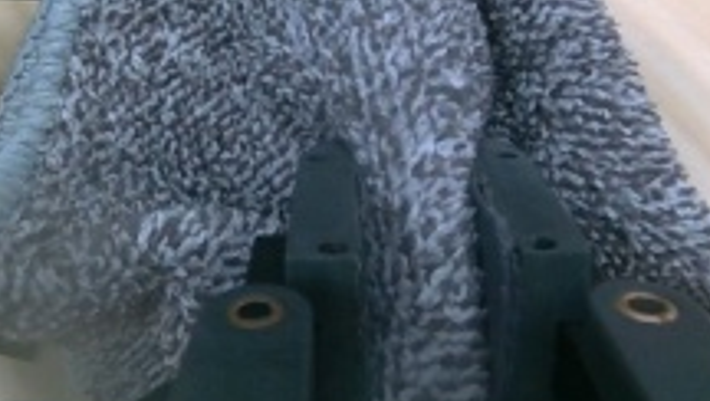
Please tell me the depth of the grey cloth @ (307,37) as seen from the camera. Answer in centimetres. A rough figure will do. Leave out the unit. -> 10
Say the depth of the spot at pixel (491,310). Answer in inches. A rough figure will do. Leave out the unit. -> 3
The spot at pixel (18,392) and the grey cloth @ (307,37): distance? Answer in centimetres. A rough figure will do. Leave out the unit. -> 13
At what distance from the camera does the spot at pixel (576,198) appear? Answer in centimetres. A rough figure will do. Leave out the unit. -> 9
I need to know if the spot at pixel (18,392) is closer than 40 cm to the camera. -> yes
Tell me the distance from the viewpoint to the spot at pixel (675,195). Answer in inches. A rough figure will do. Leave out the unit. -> 4
